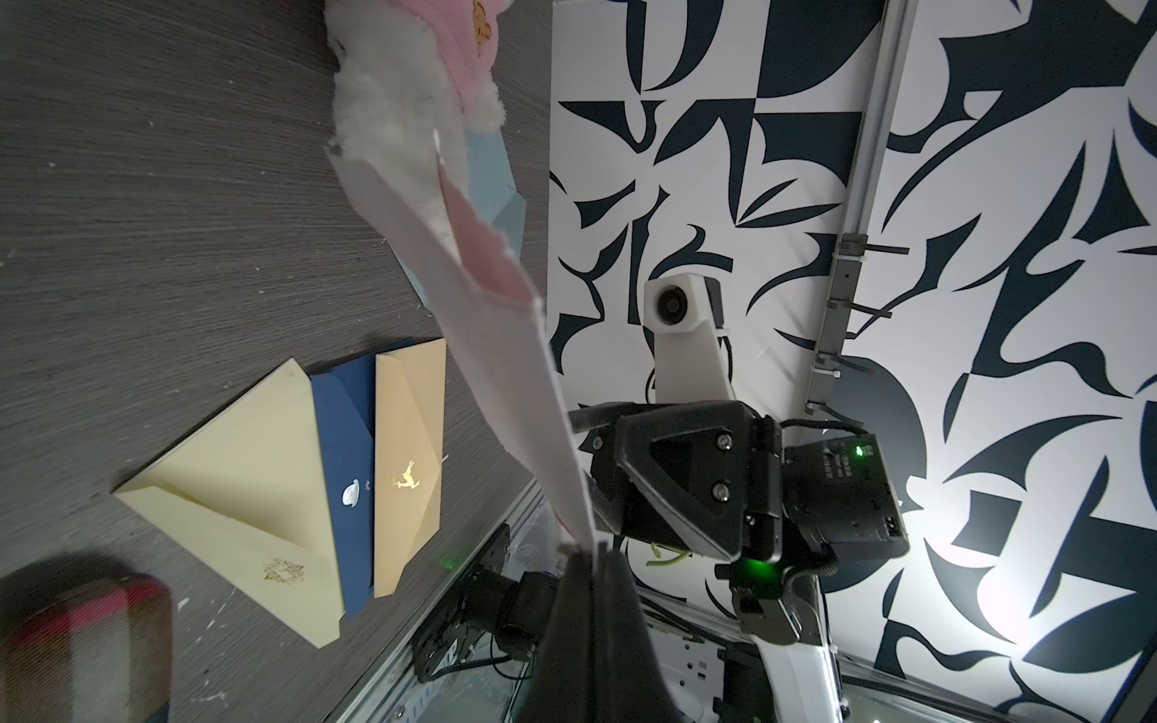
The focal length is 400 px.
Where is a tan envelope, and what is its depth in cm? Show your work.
Position in the image: (411, 513)
Edge pixels: (375, 467), (441, 468)
Size in the image = √((441 − 375)² + (468 − 467)²) = 66 px
True size ≈ 5.8 cm
Distance = focal length × true size ÷ size in the image = 400 × 5.8 ÷ 66 = 35.2 cm
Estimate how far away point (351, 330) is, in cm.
33.6
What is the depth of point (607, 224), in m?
0.687
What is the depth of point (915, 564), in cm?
64.9
